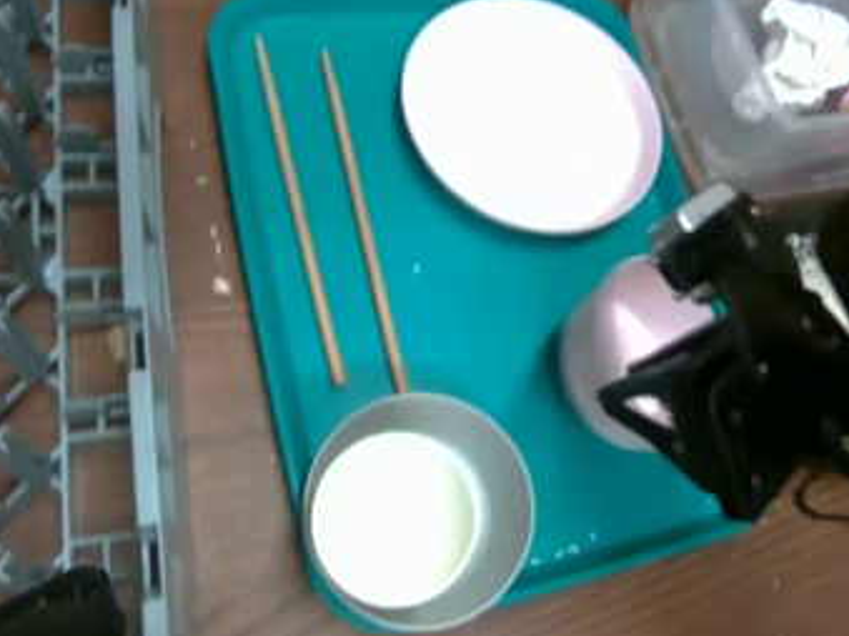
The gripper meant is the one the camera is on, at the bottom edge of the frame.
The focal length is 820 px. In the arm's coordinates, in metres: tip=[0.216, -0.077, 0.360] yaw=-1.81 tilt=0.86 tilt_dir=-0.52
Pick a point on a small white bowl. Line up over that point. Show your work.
Small white bowl: pixel (602, 344)
Going straight down, the gripper lands at: (293, 624)
Error right in the image ≈ 0.154 m
Error up in the image ≈ 0.153 m
Image right, in the arm's axes = (cos(yaw), sin(yaw)) = (cos(-1.81), sin(-1.81)) = (-0.237, -0.972)
Image up, in the arm's axes = (-sin(yaw), cos(yaw)) = (0.972, -0.237)
Move = error right × image right + error up × image up = 0.154 × (-0.237, -0.972) + 0.153 × (0.972, -0.237) = (0.112, -0.186) m
New position = tip + move = (0.216, -0.077) + (0.112, -0.186) = (0.328, -0.263) m
Distance to move = √(0.112² + (-0.186)²) = 0.217 m
Lined up before the move (within 0.02 m)? 0.217 ≥ 0.02, so no
